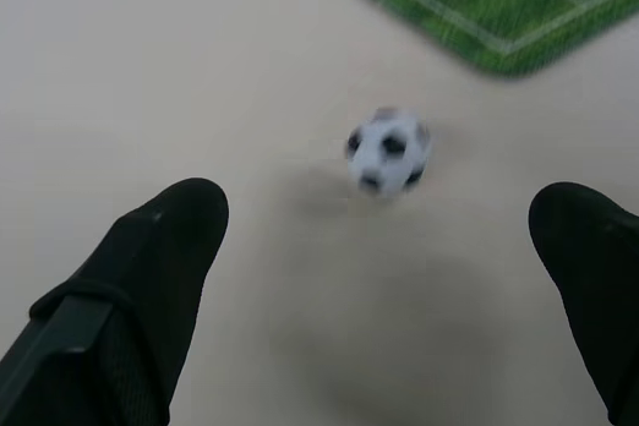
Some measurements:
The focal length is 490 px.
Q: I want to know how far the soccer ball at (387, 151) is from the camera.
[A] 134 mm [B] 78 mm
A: [A]
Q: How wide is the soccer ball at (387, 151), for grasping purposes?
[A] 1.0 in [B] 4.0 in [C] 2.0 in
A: [A]
